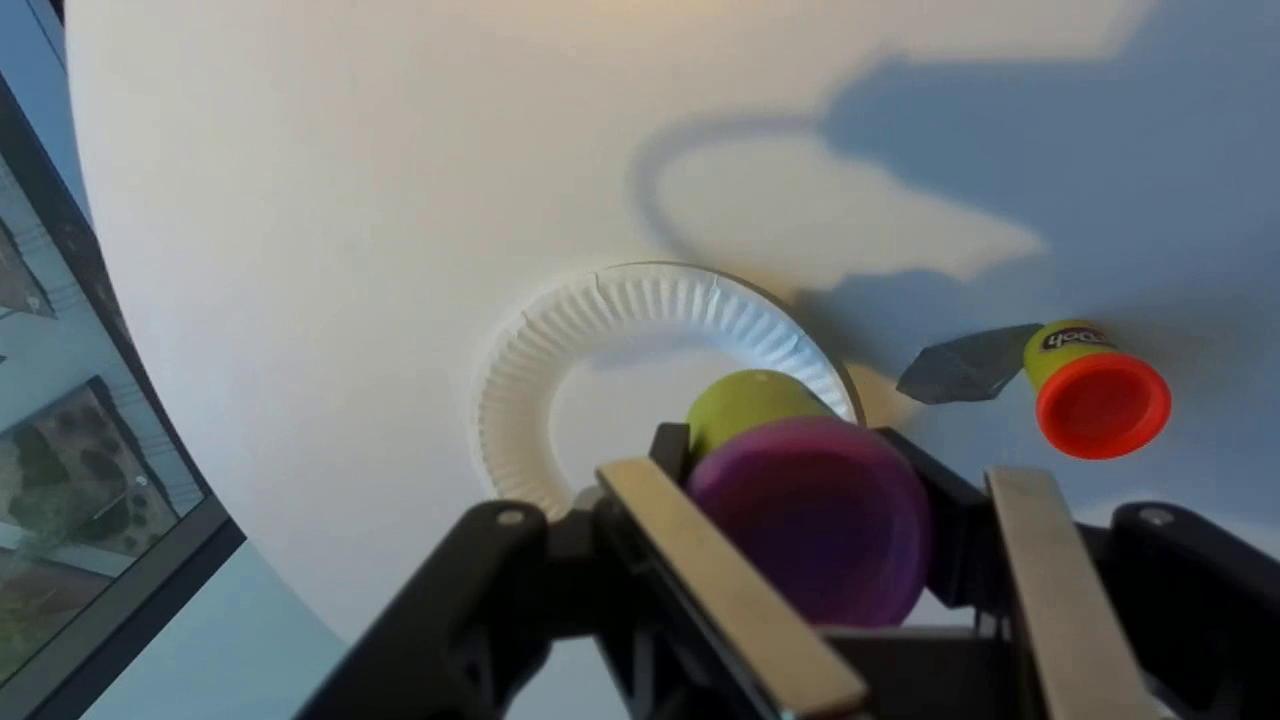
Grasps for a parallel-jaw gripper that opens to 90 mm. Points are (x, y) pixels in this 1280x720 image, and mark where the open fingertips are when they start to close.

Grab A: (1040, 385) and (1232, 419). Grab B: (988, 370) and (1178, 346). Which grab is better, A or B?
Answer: B

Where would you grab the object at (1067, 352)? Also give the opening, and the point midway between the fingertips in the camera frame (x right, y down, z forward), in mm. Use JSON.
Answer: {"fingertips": [[1005, 413], [1163, 337]], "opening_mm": 72, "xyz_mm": [203, 6, 341]}

